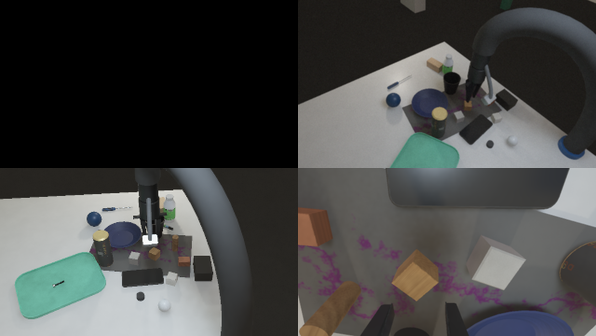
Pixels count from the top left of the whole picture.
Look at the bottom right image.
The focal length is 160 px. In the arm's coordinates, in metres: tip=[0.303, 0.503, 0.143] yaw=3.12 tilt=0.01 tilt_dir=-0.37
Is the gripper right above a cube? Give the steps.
Cube: at (416, 276)
Where the gripper would land: (424, 272)
Gap right in the image ≈ -0.007 m
Gap up in the image ≈ -0.004 m
Image right, in the arm's axes = (cos(yaw), sin(yaw)) = (cos(3.12), sin(3.12)) = (-1.000, 0.022)
Image up, in the arm's axes = (-sin(yaw), cos(yaw)) = (-0.022, -1.000)
Move = gap right * image right + gap up * image up = -0.007 * (-1.000, 0.022) + (-0.004) * (-0.022, -1.000) = (0.007, 0.004) m
Goal = tip + move = (0.303, 0.503) + (0.007, 0.004) = (0.310, 0.507) m
Length of the move = sqrt(0.007^2 + 0.004^2) = 0.008 m
Lined up (within 0.02 m)? 0.008 < 0.02, so yes
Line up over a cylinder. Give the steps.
Cylinder: at (330, 314)
Where the gripper would land: (424, 272)
Gap right in the image ≈ -0.080 m
Gap up in the image ≈ -0.030 m
Image right, in the arm's axes = (cos(yaw), sin(yaw)) = (cos(3.12), sin(3.12)) = (-1.000, 0.022)
Image up, in the arm's axes = (-sin(yaw), cos(yaw)) = (-0.022, -1.000)
Move = gap right * image right + gap up * image up = -0.080 * (-1.000, 0.022) + (-0.030) * (-0.022, -1.000) = (0.081, 0.028) m
Goal = tip + move = (0.303, 0.503) + (0.081, 0.028) = (0.384, 0.531) m
Length of the move = sqrt(0.081^2 + 0.028^2) = 0.086 m
Lined up before moving (within 0.02 m)? 0.086 >= 0.02, so no
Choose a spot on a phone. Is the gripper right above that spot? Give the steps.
Phone: at (477, 170)
Where the gripper would land: (424, 272)
Gap right in the image ≈ 0.043 m
Gap up in the image ≈ 0.075 m
Image right, in the arm's axes = (cos(yaw), sin(yaw)) = (cos(3.12), sin(3.12)) = (-1.000, 0.022)
Image up, in the arm's axes = (-sin(yaw), cos(yaw)) = (-0.022, -1.000)
Move = gap right * image right + gap up * image up = 0.043 * (-1.000, 0.022) + 0.075 * (-0.022, -1.000) = (-0.045, -0.074) m
Goal = tip + move = (0.303, 0.503) + (-0.045, -0.074) = (0.258, 0.429) m
Length of the move = sqrt((-0.045)^2 + (-0.074)^2) = 0.087 m
Lined up (within 0.02 m)? 0.087 >= 0.02, so no
